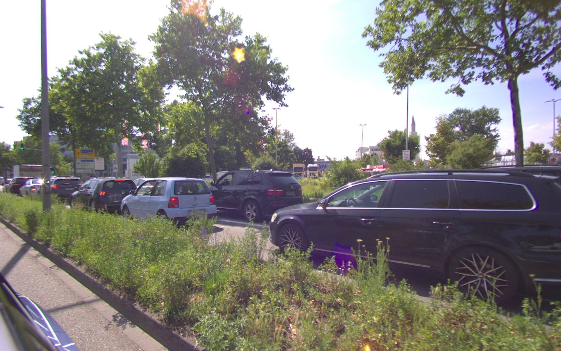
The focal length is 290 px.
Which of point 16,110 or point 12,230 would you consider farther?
point 16,110

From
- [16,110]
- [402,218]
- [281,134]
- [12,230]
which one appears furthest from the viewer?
[16,110]

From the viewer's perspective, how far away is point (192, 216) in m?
7.93

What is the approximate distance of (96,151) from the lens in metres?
36.3

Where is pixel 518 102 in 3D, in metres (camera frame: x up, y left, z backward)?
(2.07, -7.19, -8.65)

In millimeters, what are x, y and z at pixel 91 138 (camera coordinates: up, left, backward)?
(4193, 22161, -34944)

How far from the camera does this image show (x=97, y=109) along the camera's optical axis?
25726mm

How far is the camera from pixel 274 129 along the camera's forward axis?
1867 centimetres

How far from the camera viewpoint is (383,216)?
3905 mm

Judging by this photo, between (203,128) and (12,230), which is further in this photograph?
(203,128)

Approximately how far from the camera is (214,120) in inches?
720

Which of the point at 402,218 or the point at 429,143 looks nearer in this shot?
the point at 402,218

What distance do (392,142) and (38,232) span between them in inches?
1500

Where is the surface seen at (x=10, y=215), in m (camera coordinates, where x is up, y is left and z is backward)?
(-1.26, 8.48, -9.33)

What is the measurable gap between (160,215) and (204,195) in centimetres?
127

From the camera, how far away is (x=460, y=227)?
3.42m

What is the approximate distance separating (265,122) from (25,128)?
31.5 meters

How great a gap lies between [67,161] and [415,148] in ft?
148

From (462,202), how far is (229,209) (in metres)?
7.84

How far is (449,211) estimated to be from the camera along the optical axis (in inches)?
140

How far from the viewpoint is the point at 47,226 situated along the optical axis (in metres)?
7.60

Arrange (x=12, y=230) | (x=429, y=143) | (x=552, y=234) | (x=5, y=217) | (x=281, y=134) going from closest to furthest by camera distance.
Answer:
1. (x=552, y=234)
2. (x=12, y=230)
3. (x=5, y=217)
4. (x=281, y=134)
5. (x=429, y=143)

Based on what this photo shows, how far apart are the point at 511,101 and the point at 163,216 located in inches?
416
